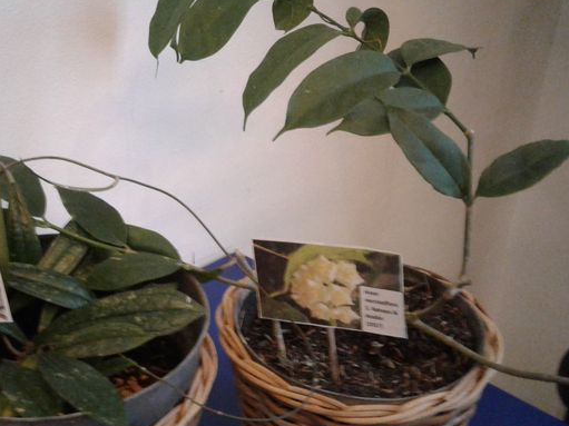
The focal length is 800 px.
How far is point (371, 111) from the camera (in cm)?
43.4
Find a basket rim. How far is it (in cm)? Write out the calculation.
Pixel: (342, 403)
Endpoints: (231, 360), (484, 385)
Size in the image = √((484 - 231)² + (385 - 360)²) = 254 px
Real size ≈ 13.4 cm
Distance = focal length × real size / size in the image = 800 × 13.4 / 254 = 42.2 cm
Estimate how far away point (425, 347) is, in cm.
48.8
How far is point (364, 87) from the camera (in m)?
0.41
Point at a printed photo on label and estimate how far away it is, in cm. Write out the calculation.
Pixel: (331, 286)
Endpoints: (256, 271), (402, 300)
Size in the image = √((402 - 256)² + (300 - 271)²) = 149 px
Real size ≈ 7.9 cm
Distance = focal length × real size / size in the image = 800 × 7.9 / 149 = 42.4 cm
